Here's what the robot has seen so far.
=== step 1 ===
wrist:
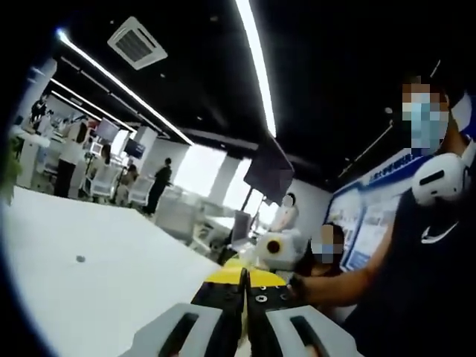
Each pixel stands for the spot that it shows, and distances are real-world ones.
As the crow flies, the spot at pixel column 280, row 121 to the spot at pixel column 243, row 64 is 4.4 feet.
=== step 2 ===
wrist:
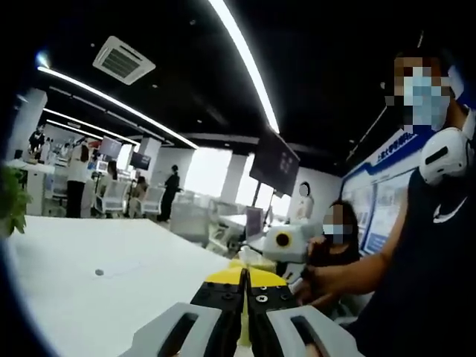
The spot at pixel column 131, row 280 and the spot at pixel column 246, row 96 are 9.9 feet apart.
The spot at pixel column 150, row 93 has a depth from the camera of 7.9 feet.
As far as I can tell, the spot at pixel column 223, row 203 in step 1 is 16.3 feet from the camera.
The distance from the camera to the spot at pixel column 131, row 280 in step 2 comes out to 1.3 feet.
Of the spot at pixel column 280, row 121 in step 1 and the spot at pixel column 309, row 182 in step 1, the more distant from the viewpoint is the spot at pixel column 309, row 182 in step 1.
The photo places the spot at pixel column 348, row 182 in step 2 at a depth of 12.0 feet.
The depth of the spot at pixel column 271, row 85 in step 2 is 6.5 feet.
